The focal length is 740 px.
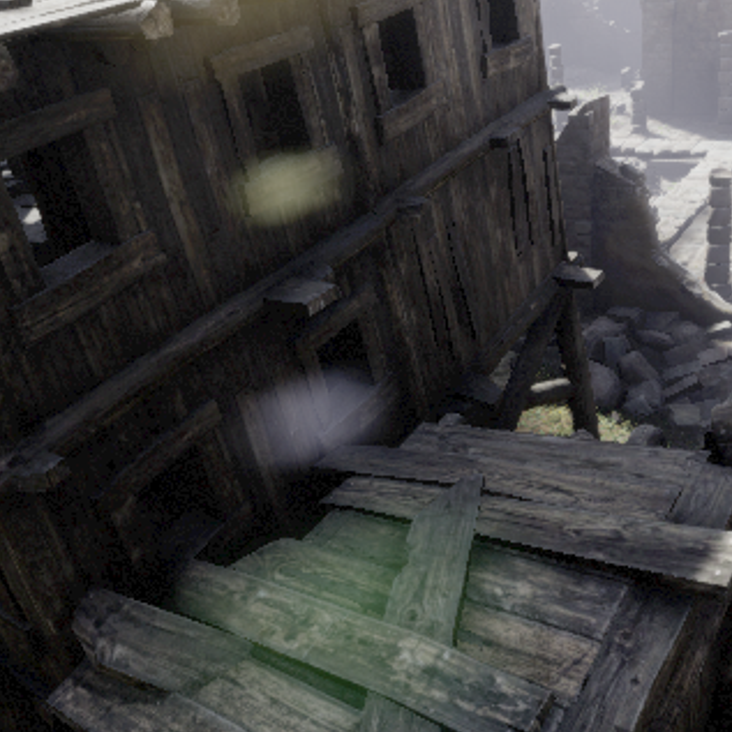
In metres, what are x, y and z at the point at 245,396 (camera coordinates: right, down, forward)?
(-1.13, 0.26, 6.83)

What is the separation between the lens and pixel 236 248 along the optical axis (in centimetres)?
646

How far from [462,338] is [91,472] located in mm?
5545

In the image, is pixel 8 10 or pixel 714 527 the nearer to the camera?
pixel 8 10

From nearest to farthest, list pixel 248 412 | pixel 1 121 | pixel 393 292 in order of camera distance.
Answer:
pixel 1 121 < pixel 248 412 < pixel 393 292

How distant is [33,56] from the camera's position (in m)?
4.69

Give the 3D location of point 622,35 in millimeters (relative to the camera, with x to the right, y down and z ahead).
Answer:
(14817, -19346, 42752)

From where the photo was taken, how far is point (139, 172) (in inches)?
218

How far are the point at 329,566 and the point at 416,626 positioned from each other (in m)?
1.06

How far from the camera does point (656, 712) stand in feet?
15.6

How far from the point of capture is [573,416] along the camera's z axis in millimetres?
13843

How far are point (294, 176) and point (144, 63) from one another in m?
1.83

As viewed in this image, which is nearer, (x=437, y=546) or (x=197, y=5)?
(x=197, y=5)

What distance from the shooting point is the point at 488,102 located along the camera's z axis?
956cm

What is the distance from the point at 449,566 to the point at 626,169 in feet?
45.5

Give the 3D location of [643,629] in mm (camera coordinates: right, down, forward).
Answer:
(1609, 1523, 4742)

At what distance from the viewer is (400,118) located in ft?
26.2

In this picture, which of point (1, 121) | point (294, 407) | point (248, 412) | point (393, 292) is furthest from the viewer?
point (393, 292)

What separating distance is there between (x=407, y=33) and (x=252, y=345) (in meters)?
4.08

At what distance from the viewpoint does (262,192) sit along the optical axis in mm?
6500

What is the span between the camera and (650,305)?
18.0 meters

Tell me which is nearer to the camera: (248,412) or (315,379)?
(248,412)

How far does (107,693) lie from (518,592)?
115 inches
